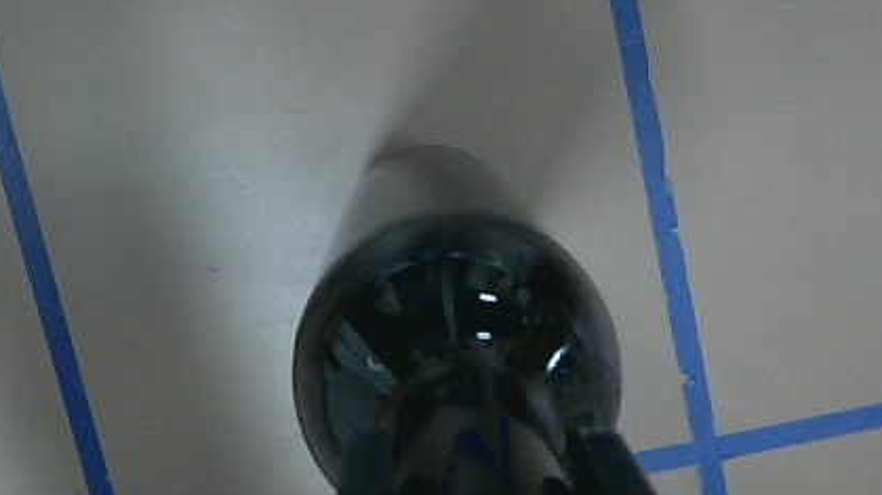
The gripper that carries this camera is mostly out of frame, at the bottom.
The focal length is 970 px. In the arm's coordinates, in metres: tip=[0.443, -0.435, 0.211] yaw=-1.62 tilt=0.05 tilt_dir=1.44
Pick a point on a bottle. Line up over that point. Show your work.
Bottle: pixel (462, 365)
Spot straight below the gripper: (486, 490)
Offset right in the picture ≈ -0.003 m
Offset up in the picture ≈ 0.009 m
Picture right, in the arm's axes = (cos(yaw), sin(yaw)) = (cos(-1.62), sin(-1.62)) = (-0.049, -0.999)
Picture up, in the arm's axes = (-sin(yaw), cos(yaw)) = (0.999, -0.049)
Move = offset right × picture right + offset up × picture up = -0.003 × (-0.049, -0.999) + 0.009 × (0.999, -0.049) = (0.009, 0.003) m
New position = tip + move = (0.443, -0.435) + (0.009, 0.003) = (0.452, -0.432) m
Length of the move = √(0.009² + 0.003²) = 0.009 m
Lined up before moving (within 0.02 m)? 0.009 < 0.02, so yes
